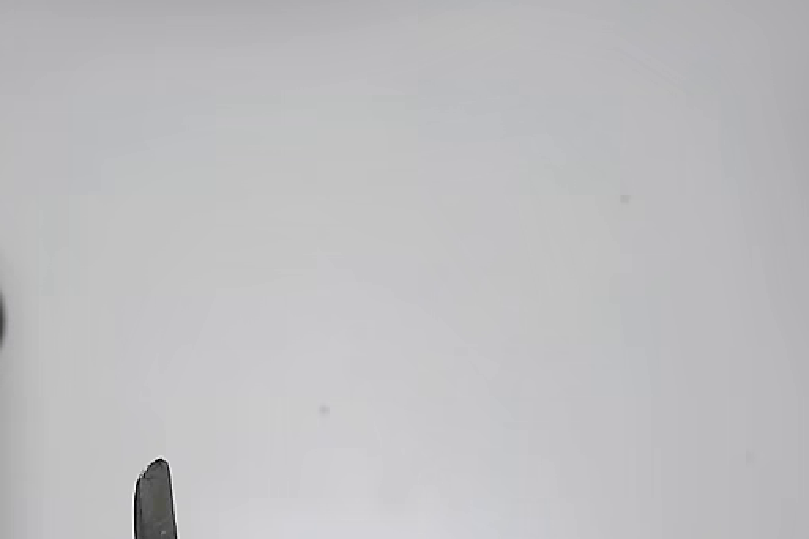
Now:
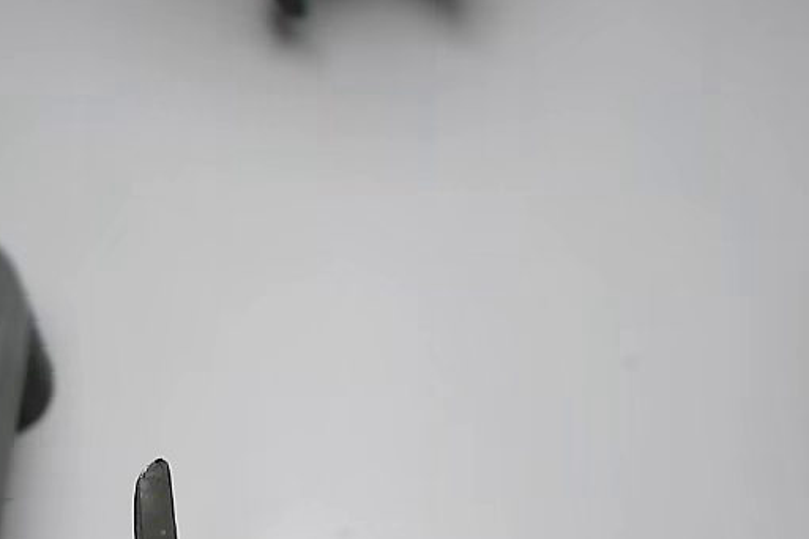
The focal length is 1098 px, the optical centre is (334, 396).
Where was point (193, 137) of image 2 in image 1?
[126, 56]
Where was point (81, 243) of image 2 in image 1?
[21, 175]
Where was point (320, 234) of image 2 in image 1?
[266, 124]
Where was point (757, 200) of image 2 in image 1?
[727, 33]
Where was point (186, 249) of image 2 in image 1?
[128, 161]
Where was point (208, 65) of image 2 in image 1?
out of view
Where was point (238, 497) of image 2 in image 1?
[206, 399]
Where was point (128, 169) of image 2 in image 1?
[63, 97]
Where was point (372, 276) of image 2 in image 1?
[325, 156]
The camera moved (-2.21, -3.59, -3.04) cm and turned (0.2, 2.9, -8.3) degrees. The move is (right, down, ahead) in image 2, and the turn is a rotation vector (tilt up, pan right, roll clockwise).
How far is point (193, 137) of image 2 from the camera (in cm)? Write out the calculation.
Same point in image 1: (126, 56)
Lens distortion: too large to triangulate
Estimated depth ≈ 39.7 cm
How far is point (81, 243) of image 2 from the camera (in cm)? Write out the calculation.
Same point in image 1: (21, 175)
Lens distortion: too large to triangulate
Estimated depth ≈ 37.4 cm
